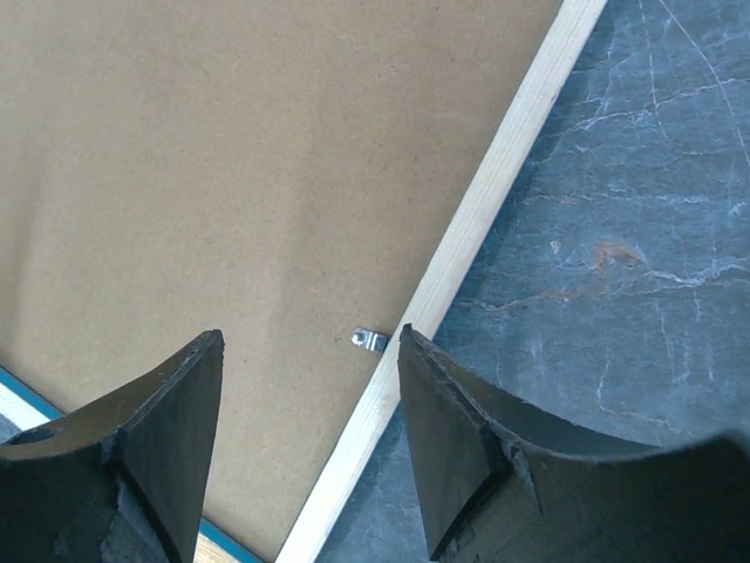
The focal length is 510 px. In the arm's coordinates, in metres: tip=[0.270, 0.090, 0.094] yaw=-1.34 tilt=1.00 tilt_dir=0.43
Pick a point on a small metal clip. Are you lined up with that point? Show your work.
Small metal clip: at (367, 339)
Going straight down, the gripper lands at: (362, 334)
Offset right in the image ≈ 0.003 m
Offset up in the image ≈ -0.002 m
Image right, in the arm's axes = (cos(yaw), sin(yaw)) = (cos(-1.34), sin(-1.34)) = (0.229, -0.973)
Image up, in the arm's axes = (-sin(yaw), cos(yaw)) = (0.973, 0.229)
Move = offset right * image right + offset up * image up = 0.003 * (0.229, -0.973) + (-0.002) * (0.973, 0.229) = (-0.001, -0.003) m
New position = tip + move = (0.270, 0.090) + (-0.001, -0.003) = (0.269, 0.087) m
Length of the move = sqrt((-0.001)^2 + (-0.003)^2) = 0.003 m
Lined up (within 0.02 m)? 0.003 < 0.02, so yes
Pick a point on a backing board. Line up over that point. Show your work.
Backing board: at (140, 173)
Going straight down, the gripper lands at: (362, 334)
Offset right in the image ≈ -0.121 m
Offset up in the image ≈ 0.085 m
Image right, in the arm's axes = (cos(yaw), sin(yaw)) = (cos(-1.34), sin(-1.34)) = (0.229, -0.973)
Image up, in the arm's axes = (-sin(yaw), cos(yaw)) = (0.973, 0.229)
Move = offset right * image right + offset up * image up = -0.121 * (0.229, -0.973) + 0.085 * (0.973, 0.229) = (0.055, 0.137) m
New position = tip + move = (0.270, 0.090) + (0.055, 0.137) = (0.325, 0.227) m
Length of the move = sqrt(0.055^2 + 0.137^2) = 0.148 m
Lined up already (within 0.02 m)? 0.148 >= 0.02, so no
